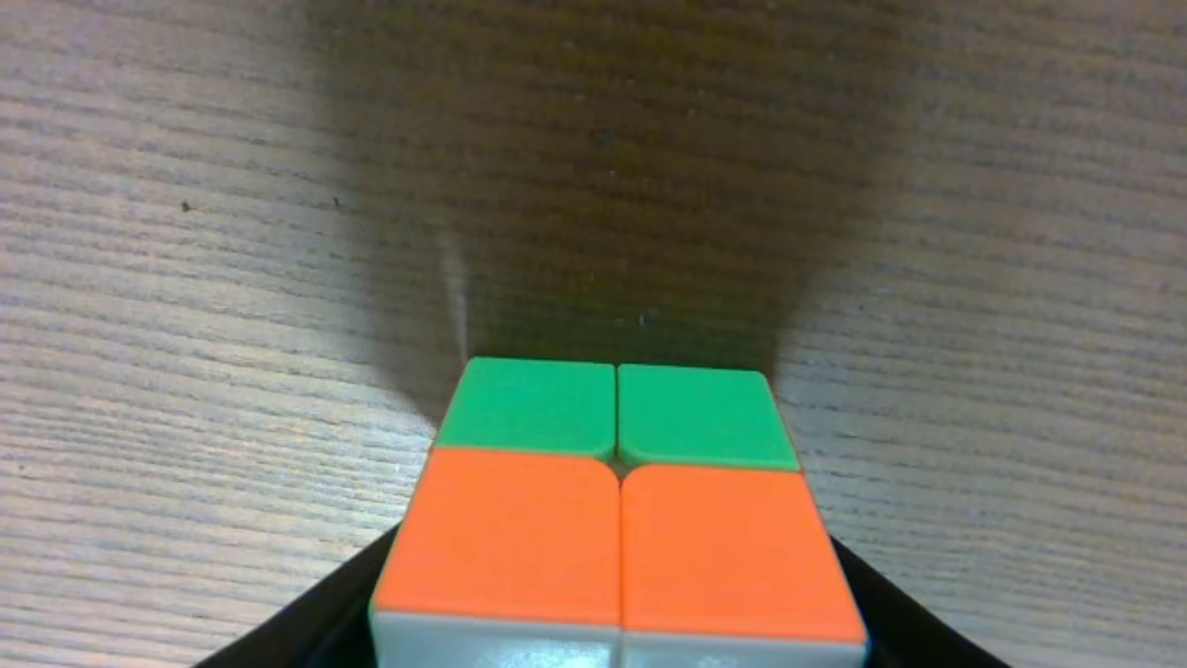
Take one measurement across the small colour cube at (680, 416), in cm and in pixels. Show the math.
Real span ≈ 2.4 cm
Opposite edges: (620, 414), (782, 420)
Span in pixels = sqrt((782 - 620)^2 + (420 - 414)^2) = 162 px
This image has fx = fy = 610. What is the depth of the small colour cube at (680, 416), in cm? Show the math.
Depth = focal length * real span / span in pixels = 610 * 2.4 / 162 = 9.0 cm
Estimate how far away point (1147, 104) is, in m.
0.081
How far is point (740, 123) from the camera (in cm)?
8.4
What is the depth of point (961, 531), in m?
0.118
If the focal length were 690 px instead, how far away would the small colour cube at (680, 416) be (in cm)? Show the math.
Depth = focal length * real span / span in pixels = 690 * 2.4 / 162 = 10.2 cm
